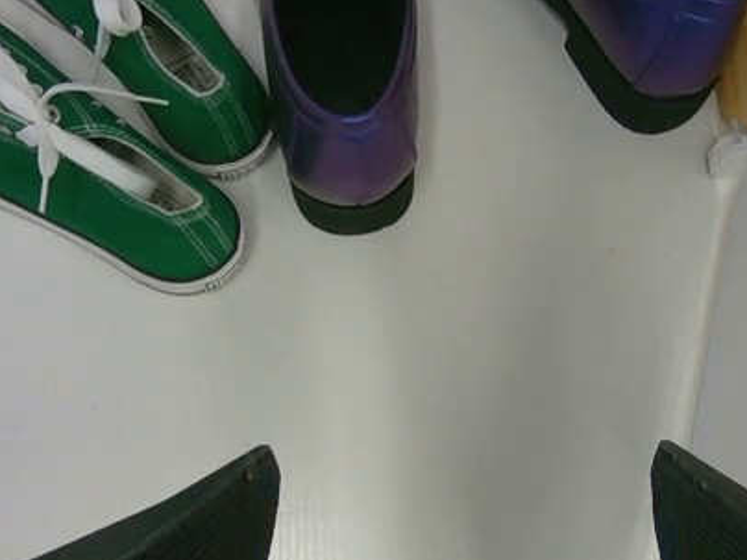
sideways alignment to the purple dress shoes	left by 0.062 m
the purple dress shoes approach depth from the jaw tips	0.273 m
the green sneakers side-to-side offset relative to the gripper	left by 0.193 m
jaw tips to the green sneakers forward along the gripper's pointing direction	0.228 m
